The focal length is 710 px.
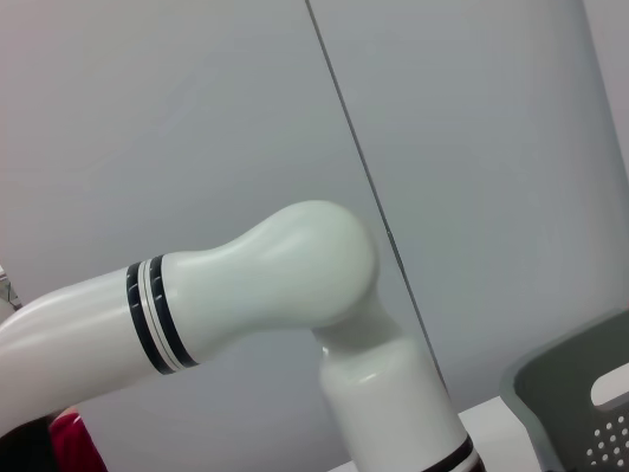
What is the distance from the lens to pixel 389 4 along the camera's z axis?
72.7cm

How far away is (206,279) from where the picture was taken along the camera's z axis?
387 millimetres

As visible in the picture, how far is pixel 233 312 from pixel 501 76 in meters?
0.486

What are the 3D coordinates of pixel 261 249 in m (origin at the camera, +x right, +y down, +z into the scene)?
(-0.028, 0.007, 0.386)

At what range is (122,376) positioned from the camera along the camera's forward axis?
397mm

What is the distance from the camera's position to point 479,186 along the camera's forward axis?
783 millimetres

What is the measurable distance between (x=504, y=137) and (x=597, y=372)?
350 millimetres

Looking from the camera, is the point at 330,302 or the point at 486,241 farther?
the point at 486,241

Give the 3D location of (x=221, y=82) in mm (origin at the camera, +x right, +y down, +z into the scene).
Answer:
(-94, -156, 731)

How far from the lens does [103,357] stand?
38.8 centimetres

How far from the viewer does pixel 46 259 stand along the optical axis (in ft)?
2.492

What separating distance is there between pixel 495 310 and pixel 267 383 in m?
0.274

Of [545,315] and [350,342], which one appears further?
[545,315]

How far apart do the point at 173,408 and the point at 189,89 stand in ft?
1.165

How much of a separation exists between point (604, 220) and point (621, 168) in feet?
0.196

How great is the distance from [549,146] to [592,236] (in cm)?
11.7

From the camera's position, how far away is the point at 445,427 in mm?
427

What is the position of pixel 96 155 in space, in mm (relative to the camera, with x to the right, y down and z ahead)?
(-223, -82, 738)

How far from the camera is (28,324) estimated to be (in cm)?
39.3

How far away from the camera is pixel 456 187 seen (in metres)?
0.781

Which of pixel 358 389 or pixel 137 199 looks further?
pixel 137 199
